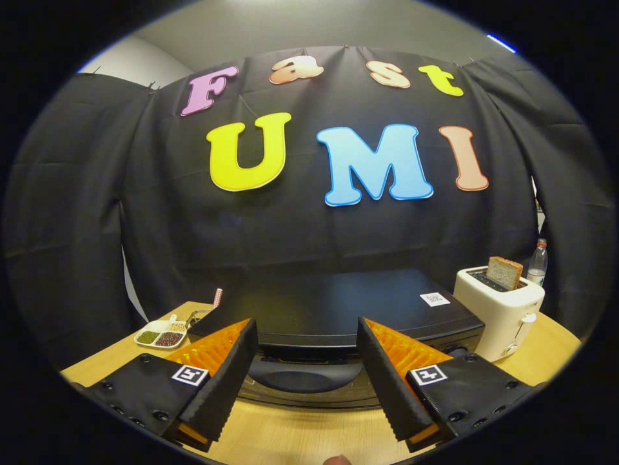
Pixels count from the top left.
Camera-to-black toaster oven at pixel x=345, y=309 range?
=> ~0.230 m
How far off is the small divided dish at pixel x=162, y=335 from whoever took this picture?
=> ~0.380 m
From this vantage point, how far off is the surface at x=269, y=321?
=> ~0.214 m
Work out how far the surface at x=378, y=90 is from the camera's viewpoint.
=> ~0.623 m
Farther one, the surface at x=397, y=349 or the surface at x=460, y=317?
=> the surface at x=460, y=317
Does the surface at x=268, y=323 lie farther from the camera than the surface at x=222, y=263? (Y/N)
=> N
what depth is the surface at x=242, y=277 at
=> ~0.688 m
